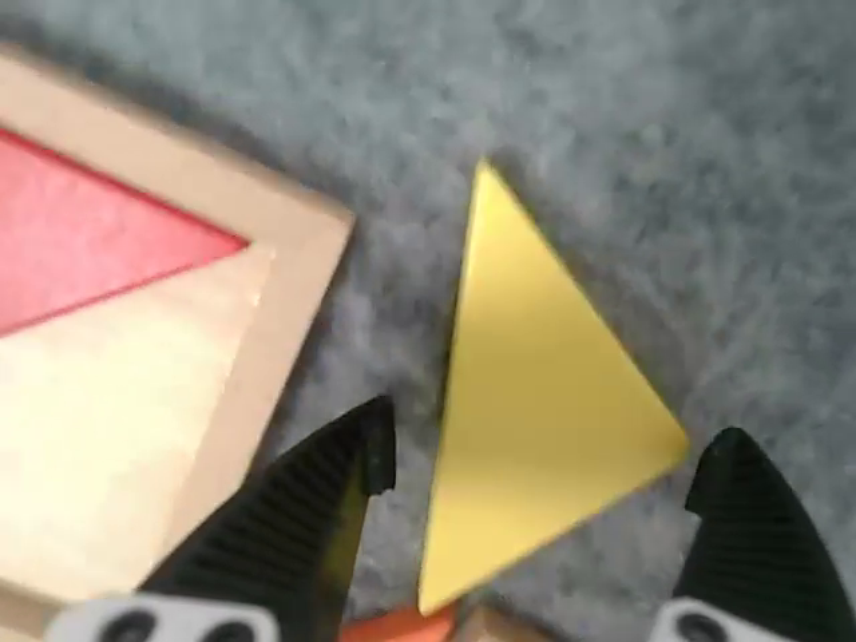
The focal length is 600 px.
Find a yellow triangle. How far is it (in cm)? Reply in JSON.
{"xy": [535, 403], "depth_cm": 10.8}
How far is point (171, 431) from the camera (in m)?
0.117
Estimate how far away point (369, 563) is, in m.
0.132
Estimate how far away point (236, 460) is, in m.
0.111
